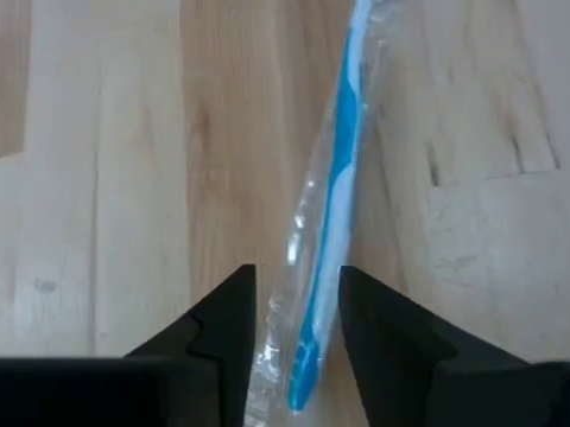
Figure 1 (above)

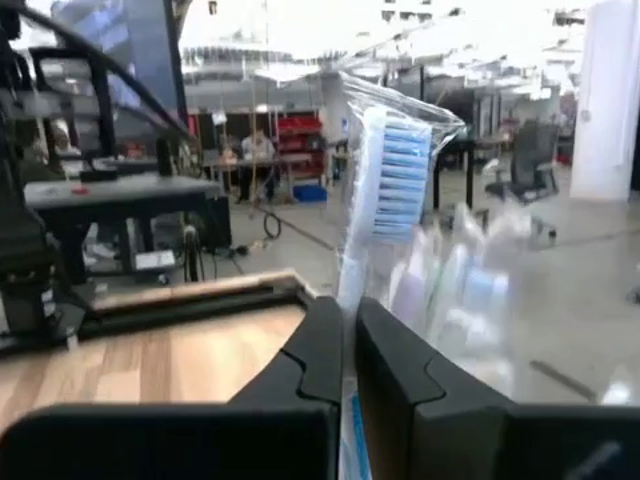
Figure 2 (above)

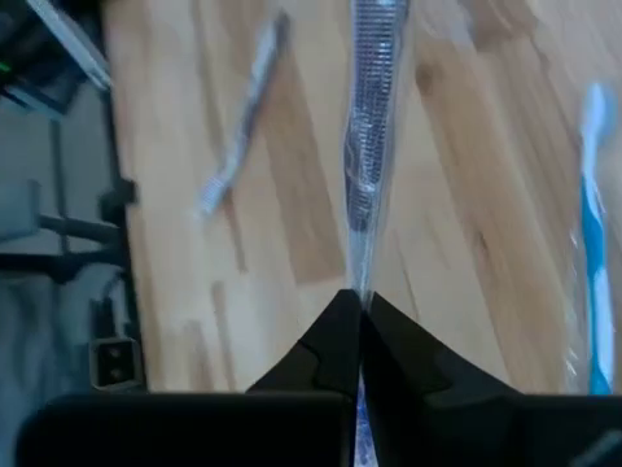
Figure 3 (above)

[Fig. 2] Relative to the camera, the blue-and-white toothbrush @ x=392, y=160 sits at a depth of 10.4 cm.
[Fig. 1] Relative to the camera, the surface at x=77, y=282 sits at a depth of 15.9 cm.
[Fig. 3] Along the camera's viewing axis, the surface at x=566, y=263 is 24.0 cm out.
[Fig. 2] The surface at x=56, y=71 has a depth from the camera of 21.8 cm.
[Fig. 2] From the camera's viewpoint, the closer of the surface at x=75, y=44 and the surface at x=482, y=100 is the surface at x=75, y=44.
